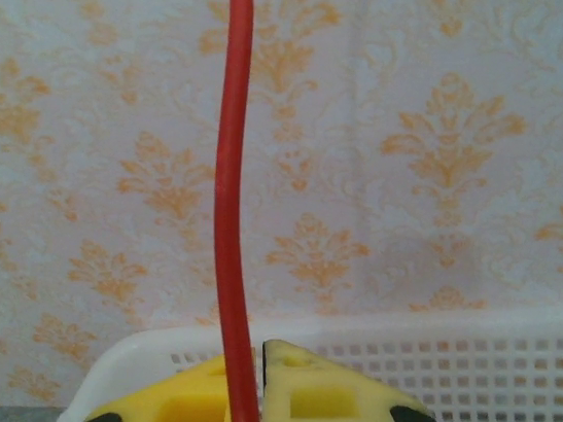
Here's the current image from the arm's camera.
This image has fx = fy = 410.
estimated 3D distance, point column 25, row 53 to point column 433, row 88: 185mm.
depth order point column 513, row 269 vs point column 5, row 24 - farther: Point column 513, row 269.
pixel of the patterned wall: column 452, row 119
